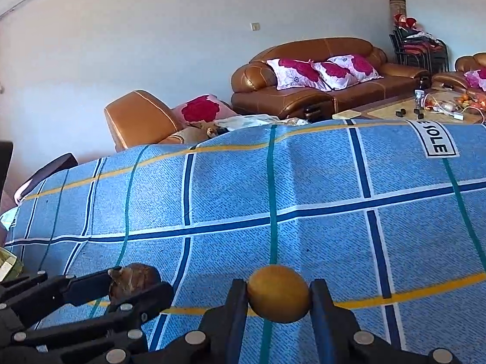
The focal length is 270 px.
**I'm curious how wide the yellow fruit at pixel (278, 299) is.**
2.6 centimeters

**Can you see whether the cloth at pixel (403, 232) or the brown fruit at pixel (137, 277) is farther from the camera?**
the cloth

